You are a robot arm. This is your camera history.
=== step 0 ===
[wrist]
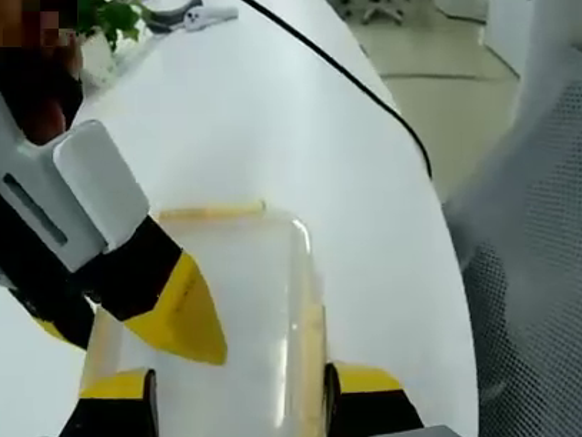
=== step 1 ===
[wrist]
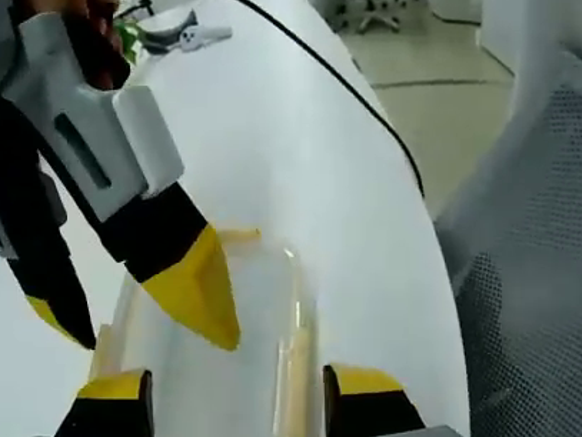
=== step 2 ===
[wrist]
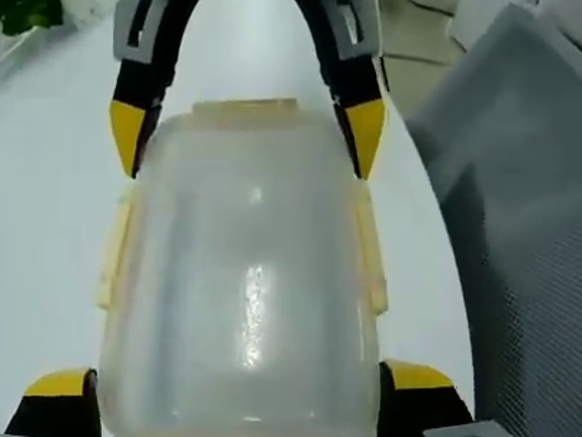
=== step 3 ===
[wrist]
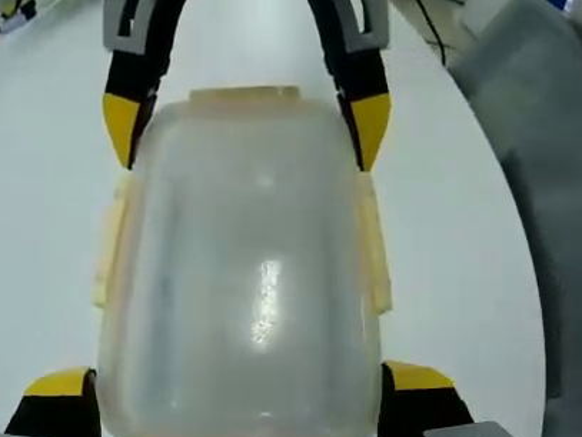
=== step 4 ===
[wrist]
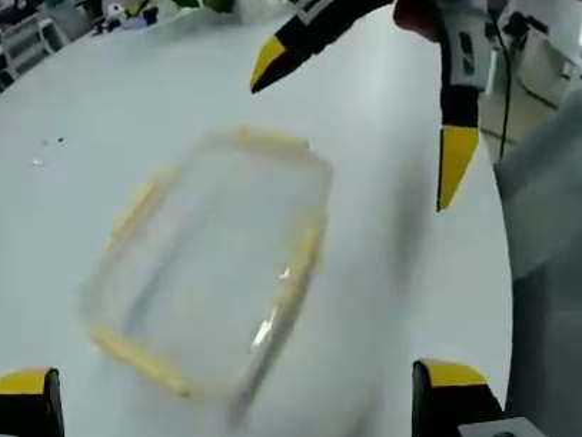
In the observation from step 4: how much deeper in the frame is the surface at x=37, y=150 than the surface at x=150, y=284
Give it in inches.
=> 4.5 in.
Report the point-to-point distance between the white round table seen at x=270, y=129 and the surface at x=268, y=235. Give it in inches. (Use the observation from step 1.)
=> 6.1 in.
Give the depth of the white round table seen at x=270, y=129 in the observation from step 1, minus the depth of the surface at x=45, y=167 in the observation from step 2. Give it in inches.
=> 4.9 in.
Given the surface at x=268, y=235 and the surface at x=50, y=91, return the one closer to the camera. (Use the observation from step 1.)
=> The surface at x=50, y=91.
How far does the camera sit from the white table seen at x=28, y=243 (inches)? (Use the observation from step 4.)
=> 9.2 in.
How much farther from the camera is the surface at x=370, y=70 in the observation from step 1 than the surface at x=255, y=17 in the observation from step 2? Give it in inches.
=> 64.0 in.
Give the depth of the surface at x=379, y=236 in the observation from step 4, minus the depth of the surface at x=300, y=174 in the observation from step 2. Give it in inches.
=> 1.3 in.
